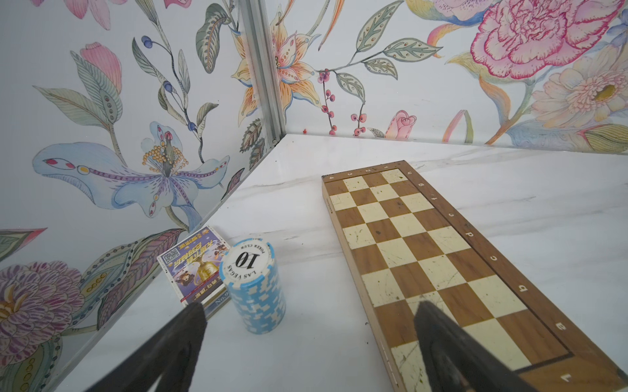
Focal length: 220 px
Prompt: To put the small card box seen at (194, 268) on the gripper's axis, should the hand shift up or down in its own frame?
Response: Down.

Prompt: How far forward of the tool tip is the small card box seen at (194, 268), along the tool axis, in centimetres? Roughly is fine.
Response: 10 centimetres.

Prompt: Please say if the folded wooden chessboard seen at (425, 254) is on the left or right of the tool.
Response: Right.

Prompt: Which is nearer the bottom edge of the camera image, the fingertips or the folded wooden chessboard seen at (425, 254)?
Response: The fingertips.

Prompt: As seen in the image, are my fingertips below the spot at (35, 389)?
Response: No.

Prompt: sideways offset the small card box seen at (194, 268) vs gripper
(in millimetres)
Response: Left 114 millimetres.

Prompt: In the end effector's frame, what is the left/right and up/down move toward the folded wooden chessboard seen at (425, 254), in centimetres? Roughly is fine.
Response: Right 10 centimetres, then down 4 centimetres.

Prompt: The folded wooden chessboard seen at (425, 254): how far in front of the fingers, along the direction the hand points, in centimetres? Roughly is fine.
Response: 8 centimetres.

